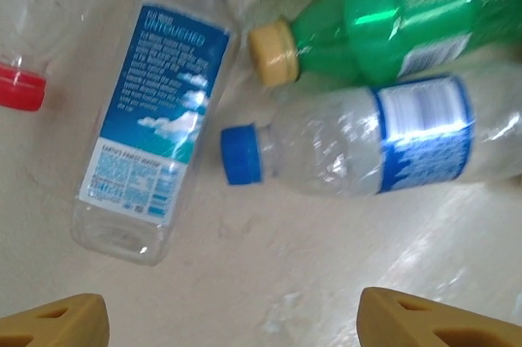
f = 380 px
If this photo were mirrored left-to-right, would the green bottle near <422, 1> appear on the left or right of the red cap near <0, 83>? left
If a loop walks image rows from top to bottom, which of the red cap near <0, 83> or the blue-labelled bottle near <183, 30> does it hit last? the red cap
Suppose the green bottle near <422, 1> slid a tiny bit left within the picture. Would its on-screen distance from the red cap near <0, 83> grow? no
